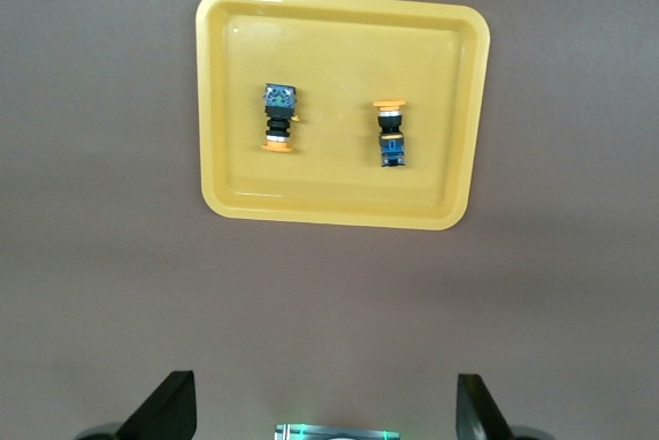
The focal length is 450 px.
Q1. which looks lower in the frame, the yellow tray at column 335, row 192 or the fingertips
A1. The fingertips are lower in the frame.

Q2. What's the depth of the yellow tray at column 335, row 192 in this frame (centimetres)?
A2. Close to 58.5 centimetres.

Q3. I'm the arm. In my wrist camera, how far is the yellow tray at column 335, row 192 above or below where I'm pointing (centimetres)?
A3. A correction of 5.0 centimetres up.

